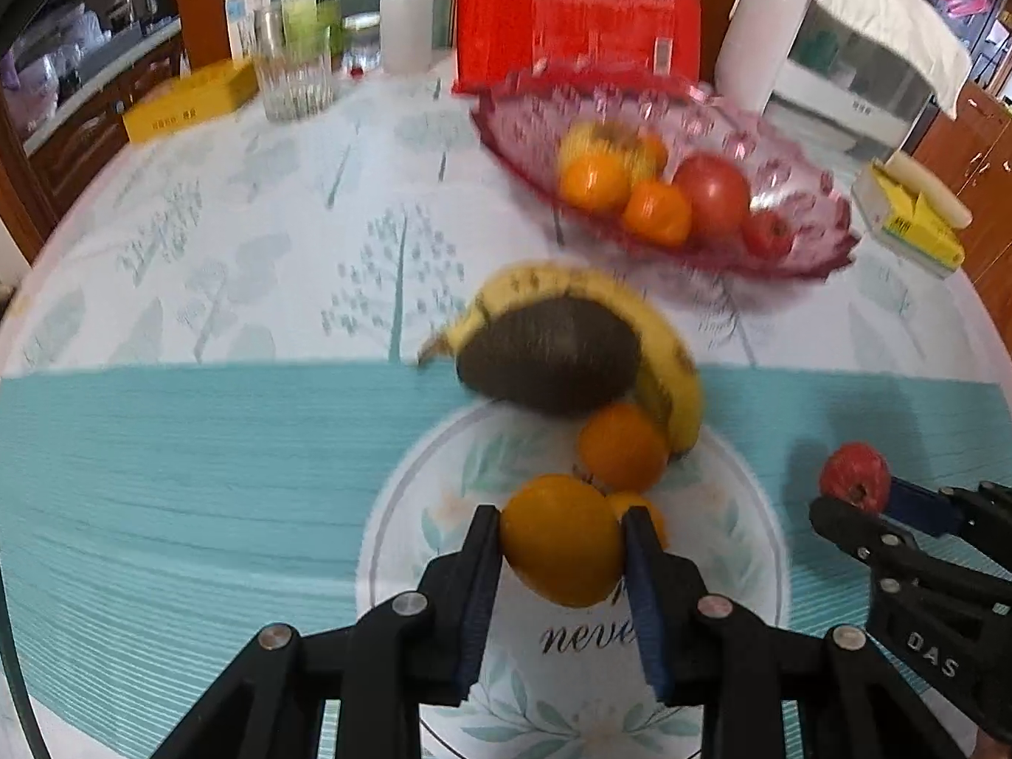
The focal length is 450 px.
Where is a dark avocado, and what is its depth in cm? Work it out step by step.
Position in the image: (563, 354)
Endpoints: (476, 334), (635, 373)
Size in the image = √((635 − 476)² + (373 − 334)²) = 164 px
True size ≈ 7.2 cm
Depth = focal length × true size / size in the image = 450 × 7.2 / 164 = 19.8 cm
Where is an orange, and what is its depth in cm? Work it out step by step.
Position in the image: (558, 527)
Endpoints: (529, 586), (600, 494)
Size in the image = √((600 − 529)² + (586 − 494)²) = 116 px
True size ≈ 3.0 cm
Depth = focal length × true size / size in the image = 450 × 3.0 / 116 = 11.6 cm
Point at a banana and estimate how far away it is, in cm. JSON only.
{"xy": [669, 390], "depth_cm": 21.1}
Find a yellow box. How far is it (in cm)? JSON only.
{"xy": [239, 84], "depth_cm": 32.6}
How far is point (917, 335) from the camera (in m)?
0.32
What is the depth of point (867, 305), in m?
0.32
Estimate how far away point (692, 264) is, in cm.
19.3
